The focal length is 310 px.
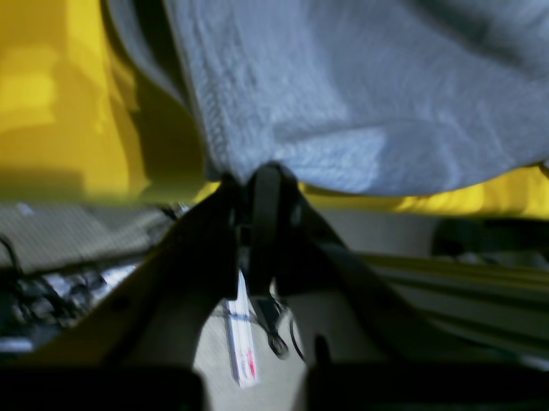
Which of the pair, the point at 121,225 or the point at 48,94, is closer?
the point at 48,94

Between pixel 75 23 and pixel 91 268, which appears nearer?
pixel 75 23

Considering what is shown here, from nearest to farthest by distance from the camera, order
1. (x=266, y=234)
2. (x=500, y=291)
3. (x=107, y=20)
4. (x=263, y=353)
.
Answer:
(x=266, y=234)
(x=107, y=20)
(x=500, y=291)
(x=263, y=353)

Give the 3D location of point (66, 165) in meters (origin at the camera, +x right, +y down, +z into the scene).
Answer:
(-0.090, -0.017, 0.128)

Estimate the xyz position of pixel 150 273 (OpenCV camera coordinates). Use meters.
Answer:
(-0.029, 0.016, 0.069)

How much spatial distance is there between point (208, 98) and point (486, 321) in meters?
0.311

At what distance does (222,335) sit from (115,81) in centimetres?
98.1

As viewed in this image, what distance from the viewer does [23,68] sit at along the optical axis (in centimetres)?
12.1

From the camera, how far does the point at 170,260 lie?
0.243 ft

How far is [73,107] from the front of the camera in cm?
12.9

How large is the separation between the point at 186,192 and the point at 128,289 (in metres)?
0.091

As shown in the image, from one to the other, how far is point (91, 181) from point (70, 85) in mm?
43

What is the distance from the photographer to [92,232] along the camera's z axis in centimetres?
76.1

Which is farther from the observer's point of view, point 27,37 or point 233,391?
point 233,391

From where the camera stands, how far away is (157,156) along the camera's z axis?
145 millimetres

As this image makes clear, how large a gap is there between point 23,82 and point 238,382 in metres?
1.090

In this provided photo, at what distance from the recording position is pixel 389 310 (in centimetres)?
6.4

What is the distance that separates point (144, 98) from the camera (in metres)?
0.142

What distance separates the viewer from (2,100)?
0.386 feet

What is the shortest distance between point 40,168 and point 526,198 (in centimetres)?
43.4

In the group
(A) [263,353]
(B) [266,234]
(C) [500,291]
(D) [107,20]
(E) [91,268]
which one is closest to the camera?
(B) [266,234]

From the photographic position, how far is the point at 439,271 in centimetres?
33.8

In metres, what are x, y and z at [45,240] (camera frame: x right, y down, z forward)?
(-0.558, 0.086, 0.713)
